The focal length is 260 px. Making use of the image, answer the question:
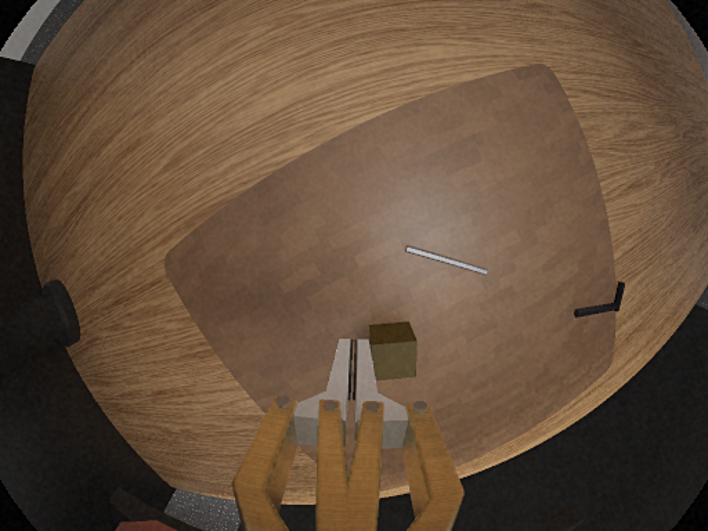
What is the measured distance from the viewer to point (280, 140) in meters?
0.14

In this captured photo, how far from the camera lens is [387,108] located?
0.14 m

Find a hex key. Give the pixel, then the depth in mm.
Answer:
(603, 306), 155 mm

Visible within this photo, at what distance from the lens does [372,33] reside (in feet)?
0.40

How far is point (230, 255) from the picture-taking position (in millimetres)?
157

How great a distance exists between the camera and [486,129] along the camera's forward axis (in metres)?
0.14

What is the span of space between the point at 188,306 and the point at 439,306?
18.2 cm

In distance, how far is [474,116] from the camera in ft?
0.44

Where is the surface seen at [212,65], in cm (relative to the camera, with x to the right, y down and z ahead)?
(-10.2, -14.4, 12.6)

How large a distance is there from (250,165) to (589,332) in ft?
1.04

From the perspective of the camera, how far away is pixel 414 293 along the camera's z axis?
16.0 cm

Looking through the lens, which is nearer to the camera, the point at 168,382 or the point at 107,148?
the point at 107,148

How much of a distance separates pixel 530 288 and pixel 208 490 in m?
0.49

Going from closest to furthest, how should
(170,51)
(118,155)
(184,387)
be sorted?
(170,51)
(118,155)
(184,387)

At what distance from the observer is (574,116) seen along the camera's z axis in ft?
0.41

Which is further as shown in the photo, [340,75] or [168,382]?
[168,382]

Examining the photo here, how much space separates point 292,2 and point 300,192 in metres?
0.15

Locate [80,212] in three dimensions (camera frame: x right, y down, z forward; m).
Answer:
(-0.277, -0.054, 0.151)

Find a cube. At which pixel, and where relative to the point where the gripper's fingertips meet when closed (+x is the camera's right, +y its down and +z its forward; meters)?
(393, 350), offset (0.023, 0.006, 0.019)
